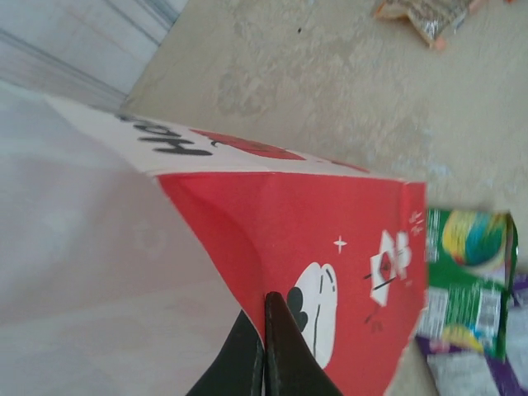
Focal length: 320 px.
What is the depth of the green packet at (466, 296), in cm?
30.1
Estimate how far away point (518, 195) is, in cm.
31.8
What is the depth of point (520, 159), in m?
0.319
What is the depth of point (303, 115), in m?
0.390
